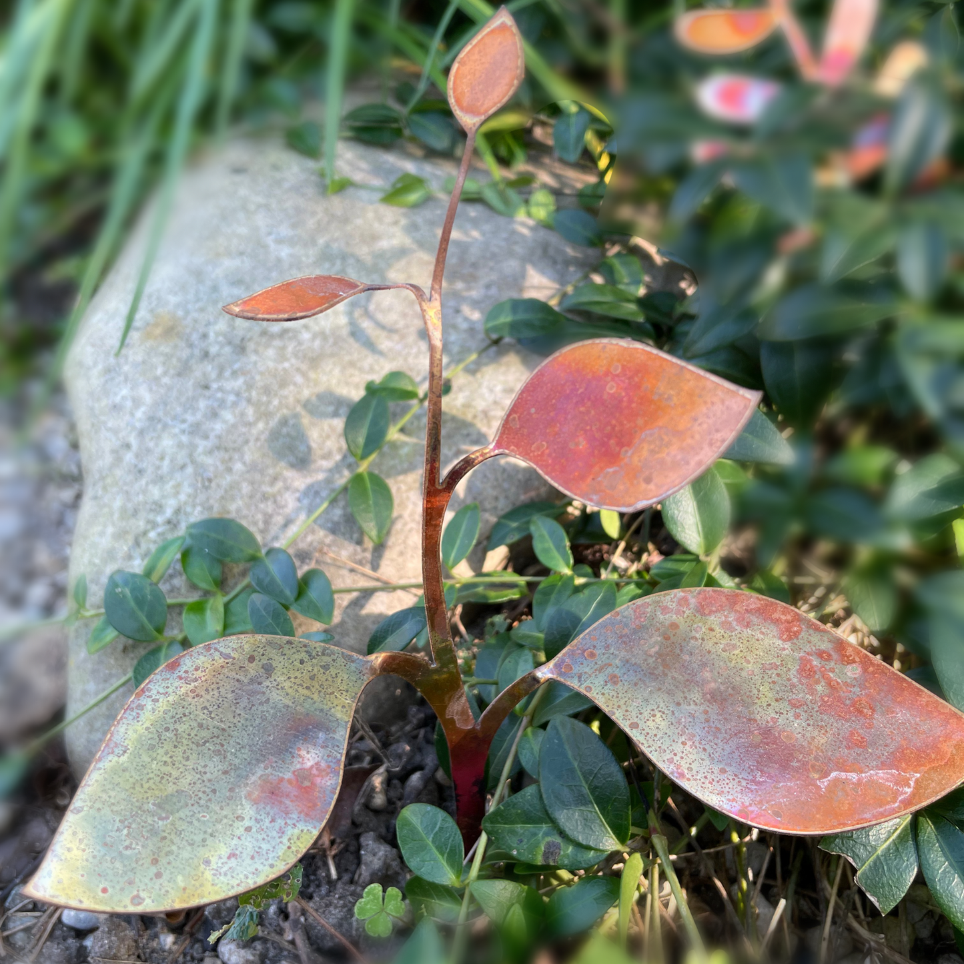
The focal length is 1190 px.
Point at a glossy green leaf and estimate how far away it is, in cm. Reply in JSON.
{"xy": [583, 786], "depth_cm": 36.6}
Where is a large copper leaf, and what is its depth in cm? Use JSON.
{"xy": [208, 778], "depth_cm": 29.6}
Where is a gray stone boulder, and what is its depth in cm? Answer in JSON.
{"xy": [287, 381], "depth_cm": 51.7}
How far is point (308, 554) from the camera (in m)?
0.49
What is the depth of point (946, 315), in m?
0.22
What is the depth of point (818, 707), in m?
0.31
